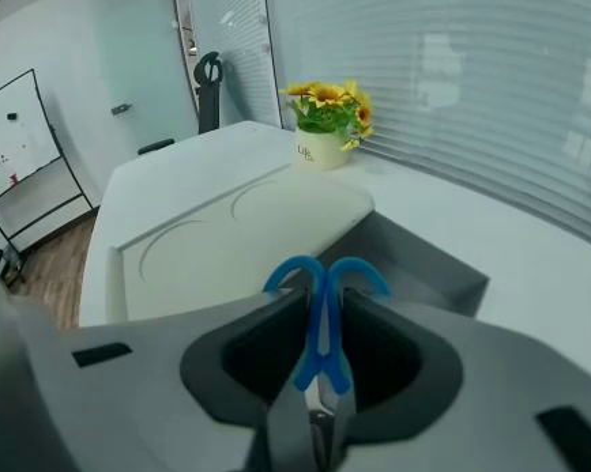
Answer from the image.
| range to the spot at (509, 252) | 0.190 meters. |
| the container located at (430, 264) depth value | 0.169 meters. |
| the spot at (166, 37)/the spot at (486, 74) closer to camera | The spot at (486, 74). |
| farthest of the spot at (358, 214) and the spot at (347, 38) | The spot at (347, 38). |
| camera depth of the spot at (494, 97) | 0.185 meters. |
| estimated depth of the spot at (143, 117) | 1.681 meters. |
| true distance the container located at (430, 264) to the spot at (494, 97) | 0.299 meters. |
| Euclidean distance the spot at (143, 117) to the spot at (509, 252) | 2.656 meters. |
